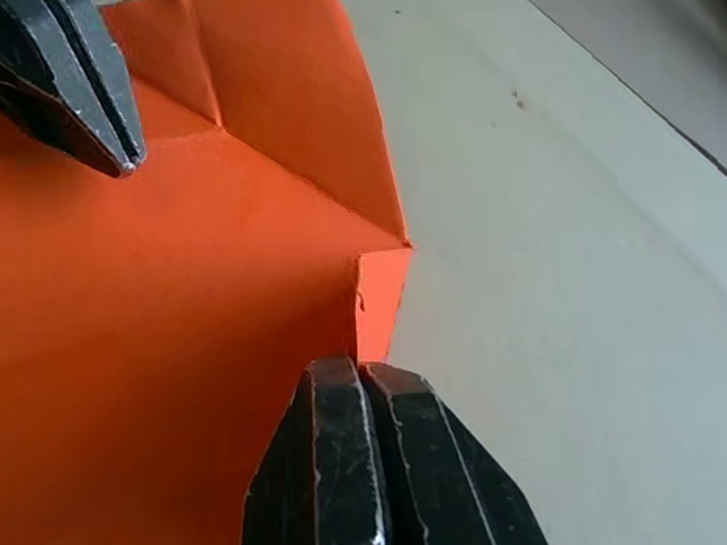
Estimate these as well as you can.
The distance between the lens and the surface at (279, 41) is 14.3 centimeters.
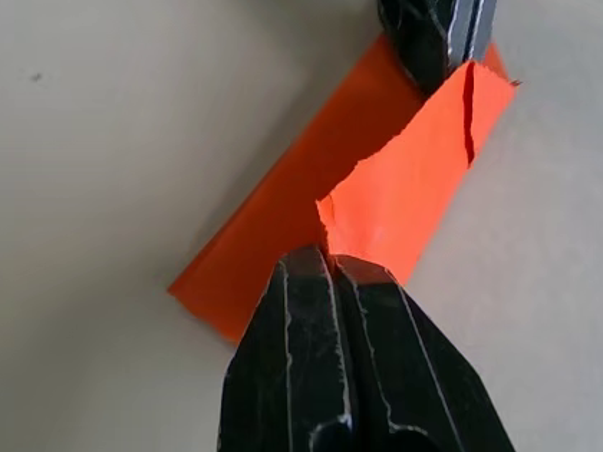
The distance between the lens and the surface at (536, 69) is 17.6 centimeters.
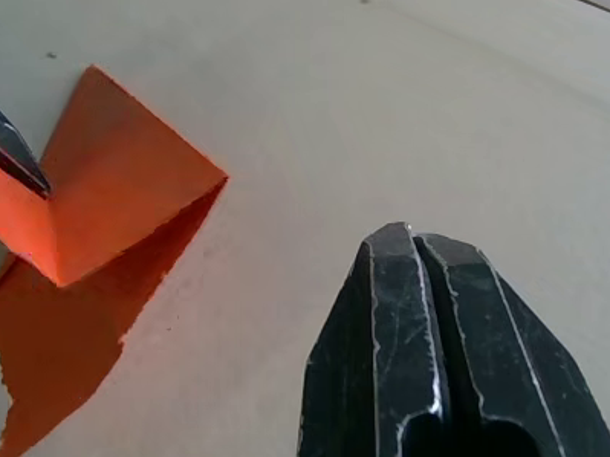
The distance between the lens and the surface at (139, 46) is 21.9 centimeters.
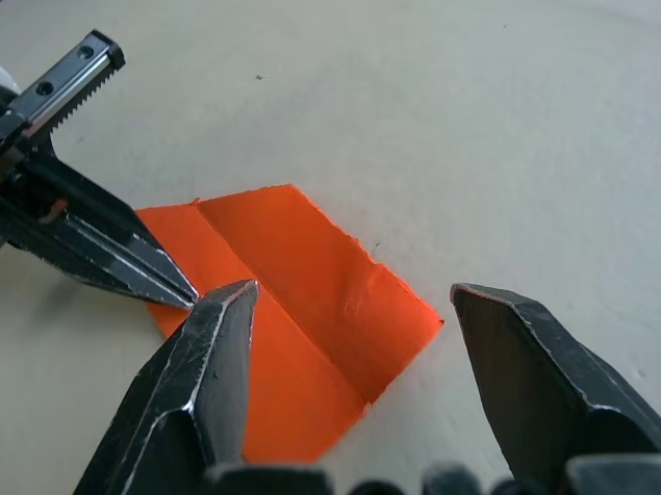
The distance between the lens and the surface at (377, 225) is 14.2 centimeters.
